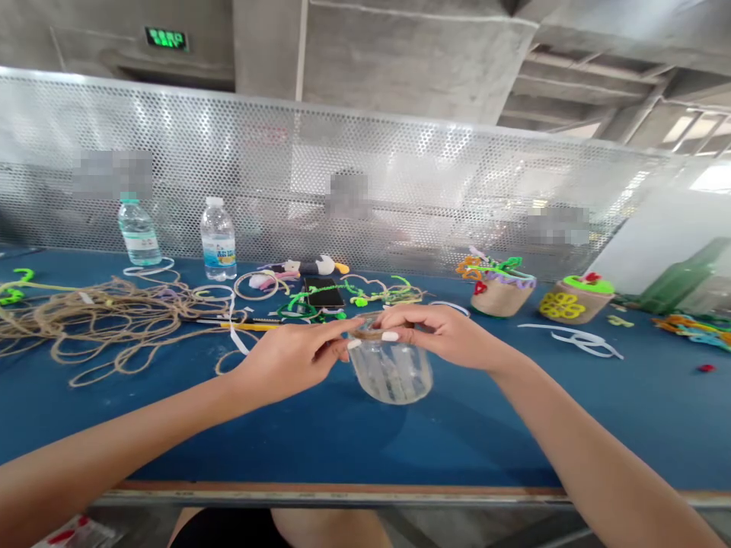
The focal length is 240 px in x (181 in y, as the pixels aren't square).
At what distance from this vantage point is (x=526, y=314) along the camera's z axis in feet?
2.029

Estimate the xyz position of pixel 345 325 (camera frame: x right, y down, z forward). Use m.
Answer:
(-0.020, 0.066, 0.229)

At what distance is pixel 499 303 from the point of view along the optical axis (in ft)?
1.776

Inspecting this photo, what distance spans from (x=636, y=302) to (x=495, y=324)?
0.603 meters

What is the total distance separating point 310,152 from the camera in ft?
9.586

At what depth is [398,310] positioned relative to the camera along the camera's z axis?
249 mm

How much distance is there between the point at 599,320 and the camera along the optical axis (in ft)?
2.176

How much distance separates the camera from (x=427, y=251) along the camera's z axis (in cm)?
89.3

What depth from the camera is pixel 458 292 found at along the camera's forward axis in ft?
2.368

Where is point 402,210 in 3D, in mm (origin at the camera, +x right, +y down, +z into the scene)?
(144, -341, 1025)

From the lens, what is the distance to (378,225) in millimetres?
989

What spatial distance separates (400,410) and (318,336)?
0.552 feet

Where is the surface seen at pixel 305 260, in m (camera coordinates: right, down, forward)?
(-0.197, -0.059, 0.775)

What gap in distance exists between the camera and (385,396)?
0.825ft
